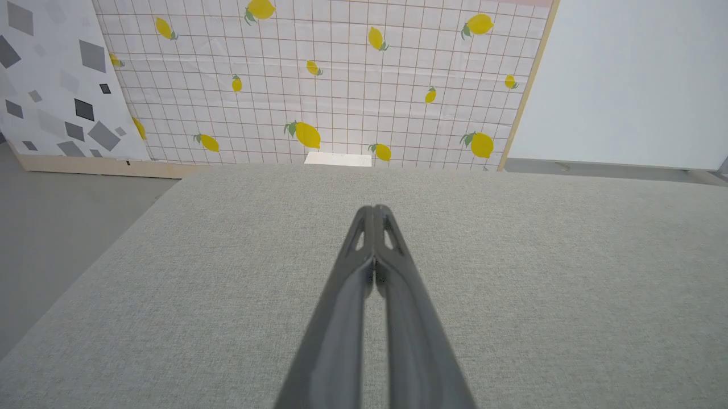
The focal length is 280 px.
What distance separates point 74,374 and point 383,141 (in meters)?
0.864

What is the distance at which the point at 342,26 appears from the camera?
754mm

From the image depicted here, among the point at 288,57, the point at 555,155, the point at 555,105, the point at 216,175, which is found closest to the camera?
the point at 216,175

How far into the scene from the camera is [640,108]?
1.044m

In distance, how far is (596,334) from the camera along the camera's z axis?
215 millimetres

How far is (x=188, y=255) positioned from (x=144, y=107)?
882 mm

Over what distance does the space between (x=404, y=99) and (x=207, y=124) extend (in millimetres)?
650

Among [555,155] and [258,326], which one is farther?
[555,155]

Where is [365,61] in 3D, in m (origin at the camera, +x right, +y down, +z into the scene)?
(0.006, -0.388, 0.803)

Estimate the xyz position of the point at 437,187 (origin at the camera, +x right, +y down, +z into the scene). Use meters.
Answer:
(0.106, -0.011, 0.401)

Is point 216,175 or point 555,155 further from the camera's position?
point 555,155

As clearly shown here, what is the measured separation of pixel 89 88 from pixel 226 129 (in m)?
0.446

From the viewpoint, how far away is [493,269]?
0.267 m

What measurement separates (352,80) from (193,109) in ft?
1.728

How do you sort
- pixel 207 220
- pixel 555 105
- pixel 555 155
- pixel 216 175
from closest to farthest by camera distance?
pixel 207 220
pixel 216 175
pixel 555 105
pixel 555 155

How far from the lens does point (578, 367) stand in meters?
0.196

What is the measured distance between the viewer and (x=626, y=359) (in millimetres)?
200

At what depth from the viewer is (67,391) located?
0.571ft

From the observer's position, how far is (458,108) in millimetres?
879

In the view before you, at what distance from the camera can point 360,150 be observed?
3.157ft

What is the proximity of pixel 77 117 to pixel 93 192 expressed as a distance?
26.8 centimetres

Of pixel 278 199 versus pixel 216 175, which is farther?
pixel 216 175

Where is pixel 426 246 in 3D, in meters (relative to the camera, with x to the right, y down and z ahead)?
(0.066, 0.055, 0.291)
